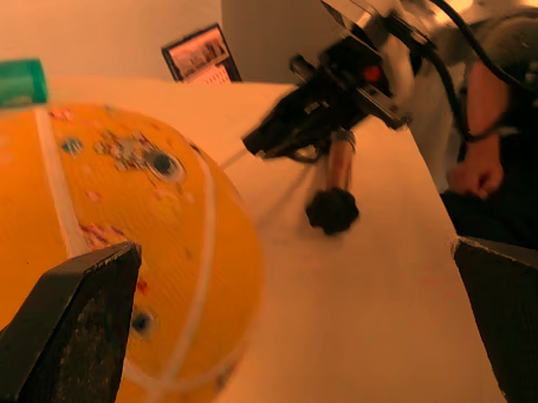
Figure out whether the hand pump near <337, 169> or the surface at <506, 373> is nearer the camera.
surface at <506, 373>
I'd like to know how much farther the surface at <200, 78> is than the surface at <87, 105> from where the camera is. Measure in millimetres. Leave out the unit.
810
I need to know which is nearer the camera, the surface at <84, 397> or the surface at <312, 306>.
surface at <84, 397>
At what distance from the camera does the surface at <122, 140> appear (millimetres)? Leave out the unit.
178
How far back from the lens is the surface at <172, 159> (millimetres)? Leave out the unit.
185
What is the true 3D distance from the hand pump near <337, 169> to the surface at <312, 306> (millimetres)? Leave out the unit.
143
